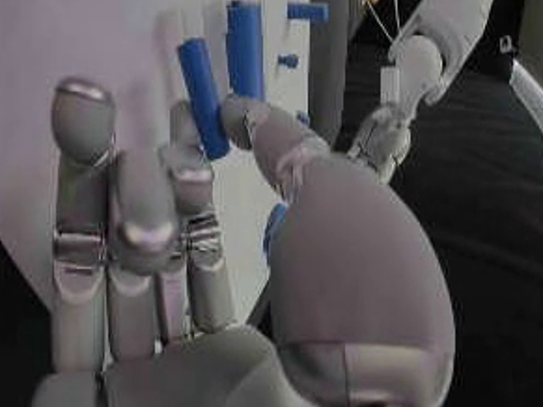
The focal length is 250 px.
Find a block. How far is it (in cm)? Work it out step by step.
Location: (243, 45)
Edges: (226, 50), (262, 49)
Apparent size = √((262 − 226)² + (50 − 49)²) = 36 px
Physical size ≈ 2.3 cm
Depth = focal length × physical size ÷ apparent size = 250 × 2.3 ÷ 36 = 16.0 cm
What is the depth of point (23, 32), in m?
0.068
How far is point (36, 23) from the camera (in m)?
0.071
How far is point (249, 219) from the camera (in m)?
0.273
